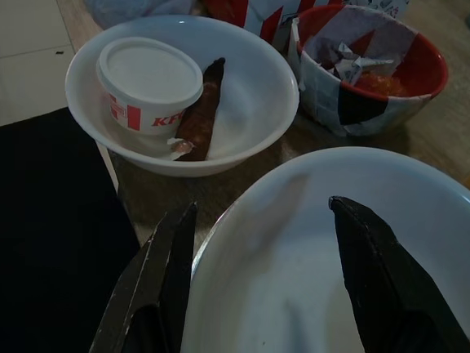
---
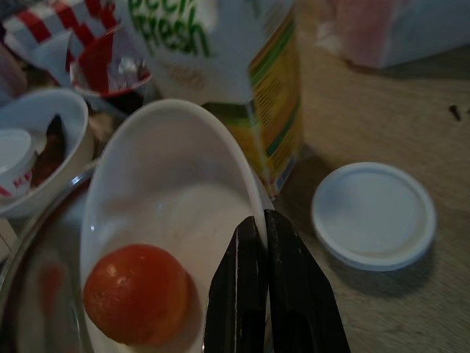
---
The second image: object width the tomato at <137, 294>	52 millimetres
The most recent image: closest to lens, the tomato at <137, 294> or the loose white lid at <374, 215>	the tomato
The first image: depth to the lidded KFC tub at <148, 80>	203 millimetres
